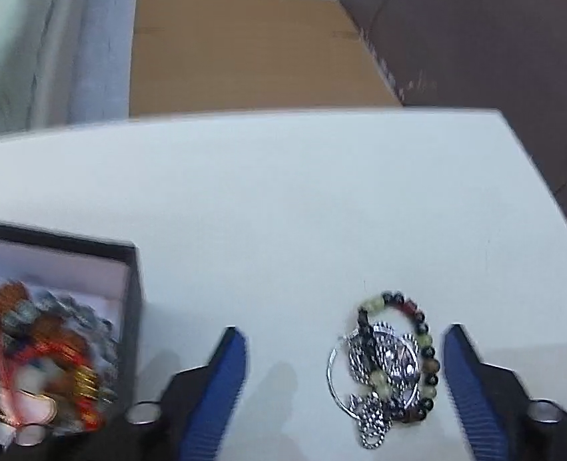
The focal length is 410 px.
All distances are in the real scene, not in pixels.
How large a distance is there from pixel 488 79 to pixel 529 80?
0.112 m

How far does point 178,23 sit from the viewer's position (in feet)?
3.331

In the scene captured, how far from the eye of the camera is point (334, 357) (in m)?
0.205

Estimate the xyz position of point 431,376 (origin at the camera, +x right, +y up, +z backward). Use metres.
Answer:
(0.080, -0.081, -0.205)

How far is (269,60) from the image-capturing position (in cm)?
101.3

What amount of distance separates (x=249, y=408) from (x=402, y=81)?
103.5 cm

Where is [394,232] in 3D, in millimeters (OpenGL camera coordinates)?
(70, -1, -254)

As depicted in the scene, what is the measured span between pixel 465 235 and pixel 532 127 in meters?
0.570

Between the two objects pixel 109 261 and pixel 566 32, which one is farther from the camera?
pixel 566 32

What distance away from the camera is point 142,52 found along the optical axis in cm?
92.8

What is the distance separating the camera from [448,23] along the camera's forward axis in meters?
0.831

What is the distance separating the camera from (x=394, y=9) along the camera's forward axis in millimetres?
1007

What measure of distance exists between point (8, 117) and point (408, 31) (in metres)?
0.983

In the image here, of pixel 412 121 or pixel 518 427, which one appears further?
pixel 412 121

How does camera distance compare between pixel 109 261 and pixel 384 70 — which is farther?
pixel 384 70

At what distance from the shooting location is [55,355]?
0.146 meters

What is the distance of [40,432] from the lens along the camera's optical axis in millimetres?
69
